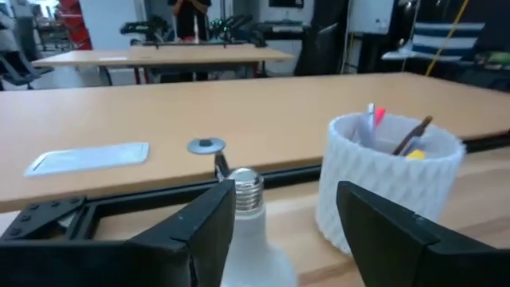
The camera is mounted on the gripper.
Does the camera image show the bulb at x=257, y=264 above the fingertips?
No.

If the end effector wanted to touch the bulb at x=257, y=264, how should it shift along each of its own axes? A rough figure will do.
Left 0.01 m / down 0.09 m / forward 0.05 m.

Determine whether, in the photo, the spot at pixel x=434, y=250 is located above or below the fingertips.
Below.

